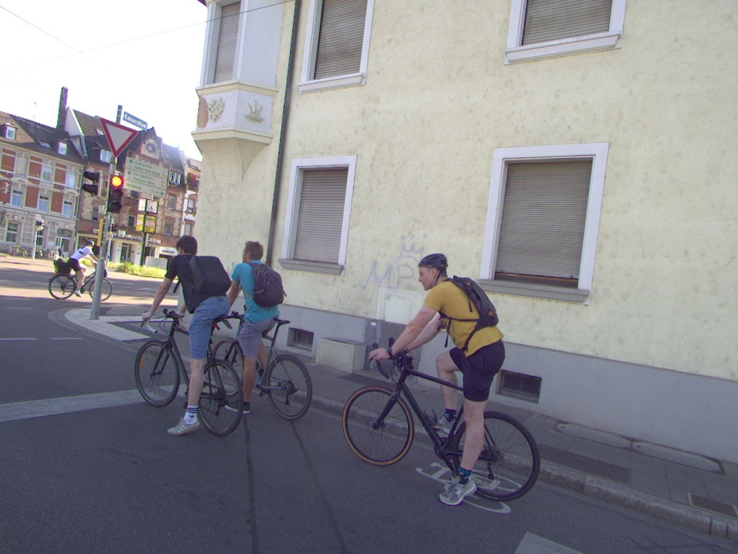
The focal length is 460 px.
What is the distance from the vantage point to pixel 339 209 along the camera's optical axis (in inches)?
334

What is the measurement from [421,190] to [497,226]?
140cm

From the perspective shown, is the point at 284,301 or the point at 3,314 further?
the point at 3,314

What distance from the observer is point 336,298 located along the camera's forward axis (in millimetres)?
8184

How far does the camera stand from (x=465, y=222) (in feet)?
23.1

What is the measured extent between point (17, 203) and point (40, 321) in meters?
55.3

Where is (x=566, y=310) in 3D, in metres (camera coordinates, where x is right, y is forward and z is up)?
(2.70, 6.20, -0.45)

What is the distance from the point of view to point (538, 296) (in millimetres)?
6319

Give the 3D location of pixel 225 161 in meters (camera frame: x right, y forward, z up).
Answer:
(-3.06, 9.81, 2.38)

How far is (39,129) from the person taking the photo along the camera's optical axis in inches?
2138

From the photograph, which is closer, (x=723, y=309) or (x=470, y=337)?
(x=470, y=337)

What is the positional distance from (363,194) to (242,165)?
10.1 ft

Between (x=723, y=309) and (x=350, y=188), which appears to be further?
(x=350, y=188)

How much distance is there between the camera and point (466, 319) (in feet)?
11.5

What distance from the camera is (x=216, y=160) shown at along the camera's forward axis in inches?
391

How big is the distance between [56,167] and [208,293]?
6047cm

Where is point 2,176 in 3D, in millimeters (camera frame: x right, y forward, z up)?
(-38379, 48079, 10104)

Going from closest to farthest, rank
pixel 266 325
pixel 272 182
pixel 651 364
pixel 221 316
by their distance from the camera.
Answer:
pixel 221 316 → pixel 266 325 → pixel 651 364 → pixel 272 182

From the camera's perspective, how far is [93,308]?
474 inches

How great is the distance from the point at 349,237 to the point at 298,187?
164cm

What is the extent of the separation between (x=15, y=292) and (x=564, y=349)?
15.1m

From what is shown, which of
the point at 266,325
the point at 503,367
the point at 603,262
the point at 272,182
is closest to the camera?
the point at 503,367

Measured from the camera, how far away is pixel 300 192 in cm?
896
